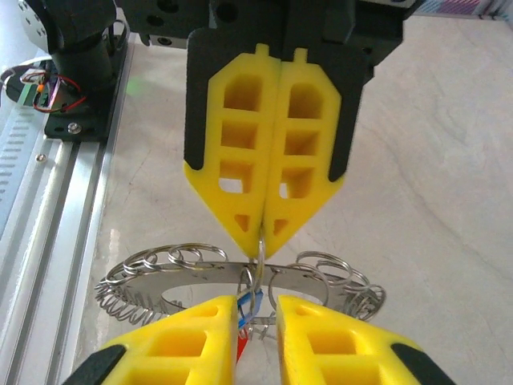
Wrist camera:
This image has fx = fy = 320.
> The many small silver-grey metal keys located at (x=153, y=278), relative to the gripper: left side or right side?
left
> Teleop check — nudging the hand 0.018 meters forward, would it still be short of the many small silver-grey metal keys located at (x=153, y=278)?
yes
